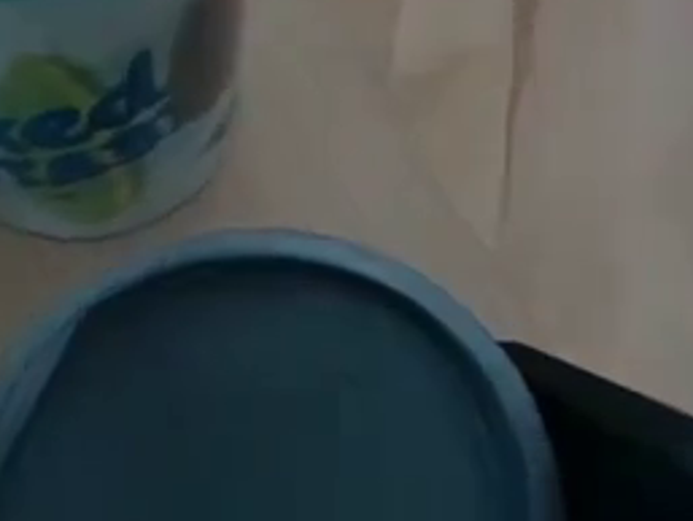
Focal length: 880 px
Let me know the depth of the surface at [664, 211]. Give it in m.

0.347 meters.

I want to know how far the surface at [338, 414] is from the surface at [12, 300]. Give it in m.

0.087 meters.

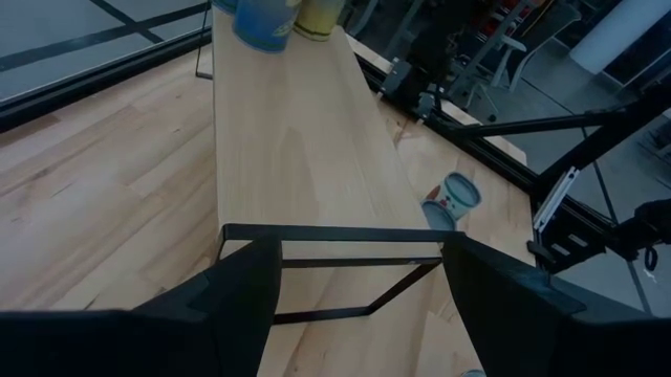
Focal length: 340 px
Let me know the depth of the surface at [49, 195]. Give it in m.

0.338 meters.

I want to know how far the surface at [440, 252] is from the surface at [135, 66]. Give it in m.

0.477 meters.

